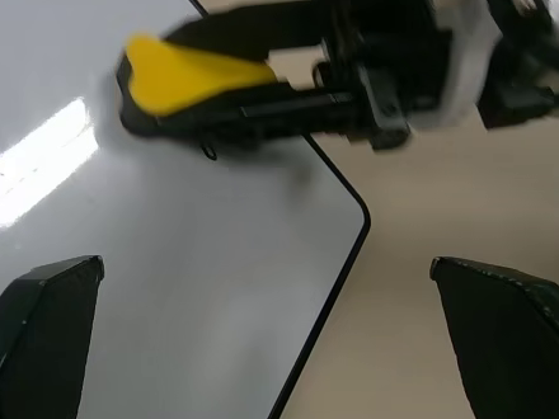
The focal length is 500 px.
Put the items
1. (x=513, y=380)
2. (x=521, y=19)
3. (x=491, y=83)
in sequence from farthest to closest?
(x=491, y=83), (x=521, y=19), (x=513, y=380)

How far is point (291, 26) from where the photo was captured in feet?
0.66

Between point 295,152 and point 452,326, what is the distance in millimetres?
148

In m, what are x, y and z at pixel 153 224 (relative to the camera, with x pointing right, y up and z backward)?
(-0.046, -0.005, -0.181)

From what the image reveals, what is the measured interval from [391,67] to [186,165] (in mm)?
85

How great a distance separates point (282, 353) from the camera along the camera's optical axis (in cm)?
19.3

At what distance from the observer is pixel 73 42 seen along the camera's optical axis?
0.19 m

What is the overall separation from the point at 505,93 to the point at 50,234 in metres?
0.16

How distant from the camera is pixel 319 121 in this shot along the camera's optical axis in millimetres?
190

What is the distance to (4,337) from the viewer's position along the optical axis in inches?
2.42

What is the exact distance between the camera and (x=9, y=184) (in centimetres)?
15.2

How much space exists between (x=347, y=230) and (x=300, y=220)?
0.03m

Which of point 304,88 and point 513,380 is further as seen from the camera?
point 304,88

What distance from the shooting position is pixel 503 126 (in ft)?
0.64

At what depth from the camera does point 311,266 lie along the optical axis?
0.22 m

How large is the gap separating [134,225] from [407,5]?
120mm

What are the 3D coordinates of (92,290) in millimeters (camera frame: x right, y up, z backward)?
(-37, -16, -96)

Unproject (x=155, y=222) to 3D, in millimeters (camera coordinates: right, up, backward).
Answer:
(-46, -5, -182)

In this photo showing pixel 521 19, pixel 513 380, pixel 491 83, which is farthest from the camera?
pixel 491 83

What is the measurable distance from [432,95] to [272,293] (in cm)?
9.5

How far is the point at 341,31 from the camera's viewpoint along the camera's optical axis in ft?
0.60

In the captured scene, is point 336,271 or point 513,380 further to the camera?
point 336,271
